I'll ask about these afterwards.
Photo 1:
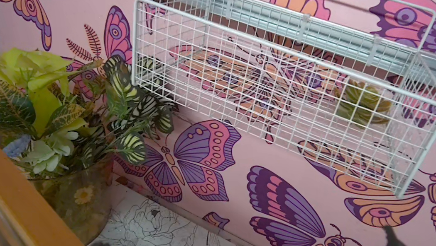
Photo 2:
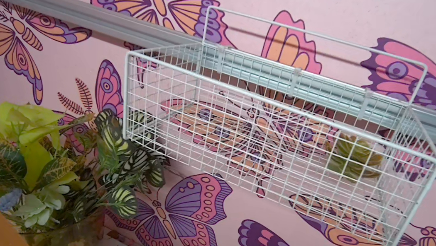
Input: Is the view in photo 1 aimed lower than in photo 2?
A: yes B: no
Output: A
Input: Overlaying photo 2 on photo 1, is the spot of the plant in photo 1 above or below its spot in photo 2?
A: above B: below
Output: A
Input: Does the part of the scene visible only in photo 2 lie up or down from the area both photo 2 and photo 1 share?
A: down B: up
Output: B
